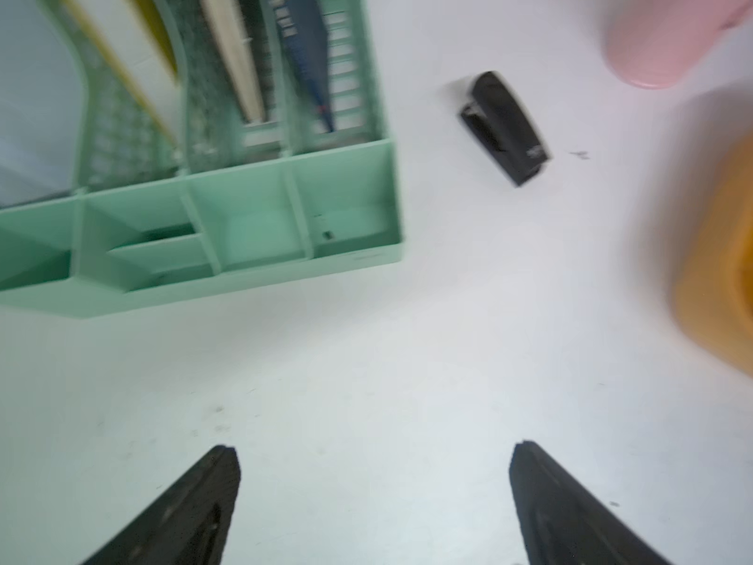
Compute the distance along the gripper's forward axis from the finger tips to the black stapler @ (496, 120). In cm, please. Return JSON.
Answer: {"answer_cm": 26.7}
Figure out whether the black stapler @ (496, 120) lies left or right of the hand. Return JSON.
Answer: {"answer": "right"}
